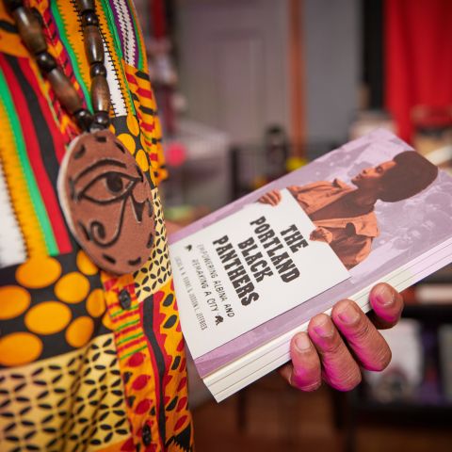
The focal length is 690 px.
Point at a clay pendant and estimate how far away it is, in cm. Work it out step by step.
Pixel: (107, 201)
Opposite edges: (85, 134), (130, 271)
Apparent size = sqrt((130 - 85)**2 + (271 - 134)**2) = 144 px
Actual size ~ 8.6 cm
Depth = focal length * actual size / apparent size = 690 * 8.6 / 144 = 41.2 cm
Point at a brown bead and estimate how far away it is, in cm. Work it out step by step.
Pixel: (29, 29)
Opposite edges: (18, 8), (40, 51)
Apparent size = sqrt((40 - 18)**2 + (51 - 8)**2) = 48 px
Actual size ~ 2.8 cm
Depth = focal length * actual size / apparent size = 690 * 2.8 / 48 = 40.2 cm
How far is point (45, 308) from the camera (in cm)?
38.6
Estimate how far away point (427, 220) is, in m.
0.48
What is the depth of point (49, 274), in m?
0.39
